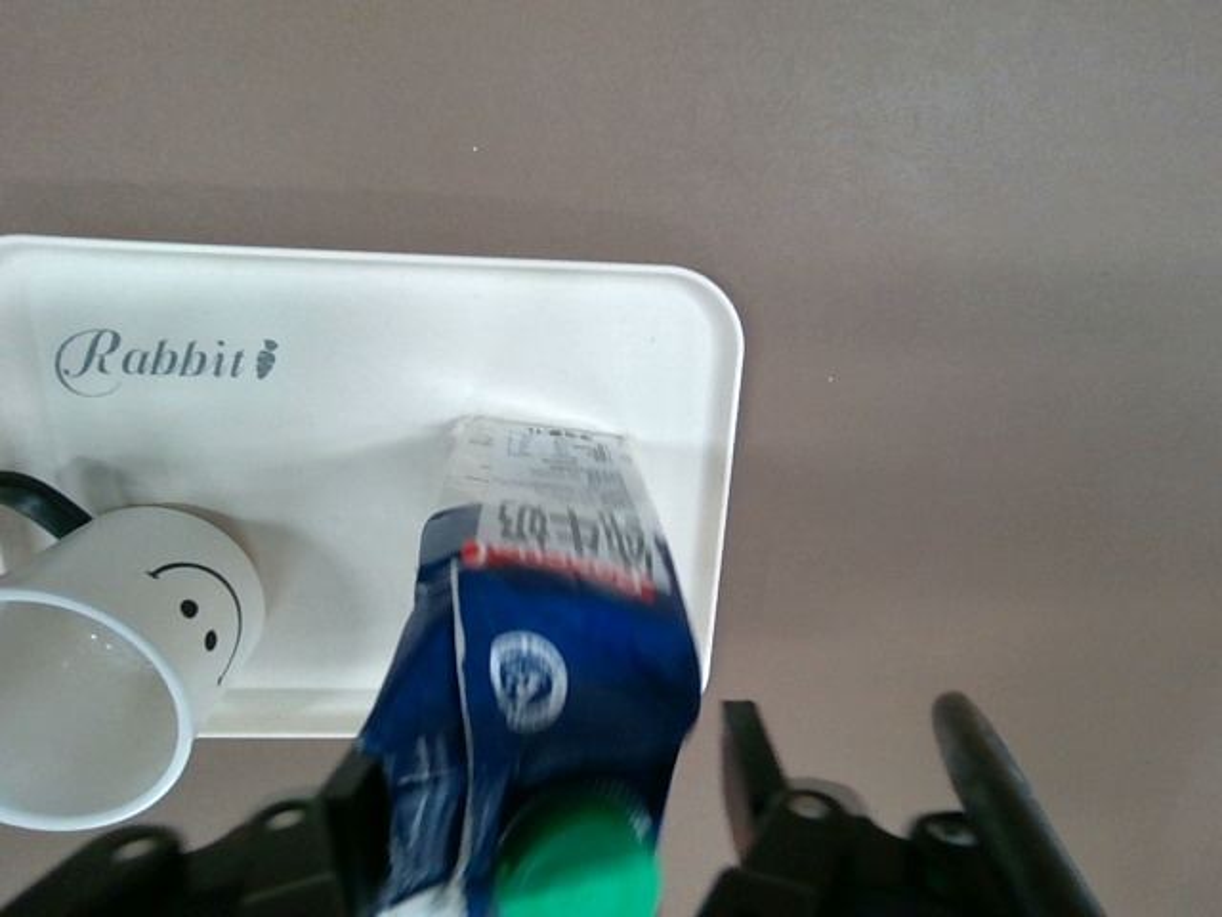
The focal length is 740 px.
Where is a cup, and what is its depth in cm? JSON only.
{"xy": [134, 619], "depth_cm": 24.2}
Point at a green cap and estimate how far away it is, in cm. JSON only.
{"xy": [579, 858], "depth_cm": 13.7}
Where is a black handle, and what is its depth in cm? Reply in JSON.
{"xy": [23, 491], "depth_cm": 29.0}
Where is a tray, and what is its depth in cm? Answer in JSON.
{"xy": [273, 390], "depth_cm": 30.3}
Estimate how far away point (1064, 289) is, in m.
0.320
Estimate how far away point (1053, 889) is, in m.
0.091
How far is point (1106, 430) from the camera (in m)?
0.343
